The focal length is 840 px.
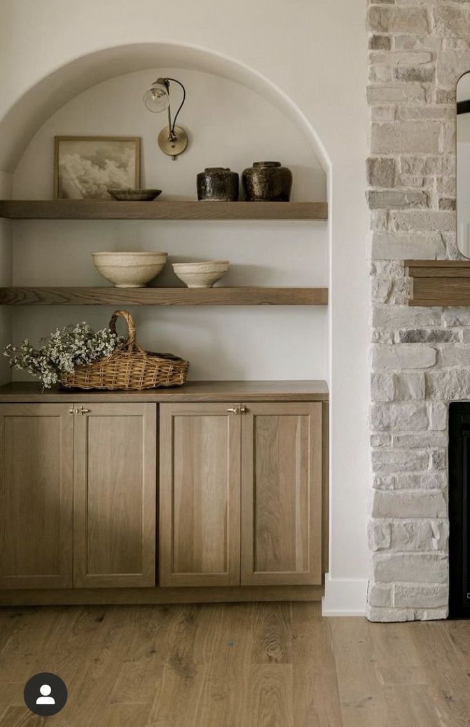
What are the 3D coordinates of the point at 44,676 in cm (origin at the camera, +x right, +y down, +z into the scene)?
(-67, 110, 295)

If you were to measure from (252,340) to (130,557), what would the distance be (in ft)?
3.80

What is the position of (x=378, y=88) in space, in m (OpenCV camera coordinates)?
(0.58, -1.11, 3.39)

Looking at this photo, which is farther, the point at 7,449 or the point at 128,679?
the point at 7,449

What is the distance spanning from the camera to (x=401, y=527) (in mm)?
3475

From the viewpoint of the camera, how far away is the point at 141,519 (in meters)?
3.58

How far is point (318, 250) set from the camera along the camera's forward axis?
398cm

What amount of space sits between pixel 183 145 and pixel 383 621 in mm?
2289

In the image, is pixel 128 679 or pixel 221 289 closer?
pixel 128 679

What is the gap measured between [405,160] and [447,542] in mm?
1577

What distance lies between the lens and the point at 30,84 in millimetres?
3449

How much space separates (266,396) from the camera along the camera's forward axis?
355 cm

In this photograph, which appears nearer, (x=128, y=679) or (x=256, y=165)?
(x=128, y=679)

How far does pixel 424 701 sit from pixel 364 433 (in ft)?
3.68

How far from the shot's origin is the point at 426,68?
3.38 metres

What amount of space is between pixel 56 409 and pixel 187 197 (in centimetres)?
117

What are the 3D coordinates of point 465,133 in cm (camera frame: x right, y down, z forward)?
(94, -94, 343)

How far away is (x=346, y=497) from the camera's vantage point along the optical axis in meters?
3.55

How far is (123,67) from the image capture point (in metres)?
3.76

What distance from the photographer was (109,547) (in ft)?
11.8

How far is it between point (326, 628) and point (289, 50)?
7.77 ft
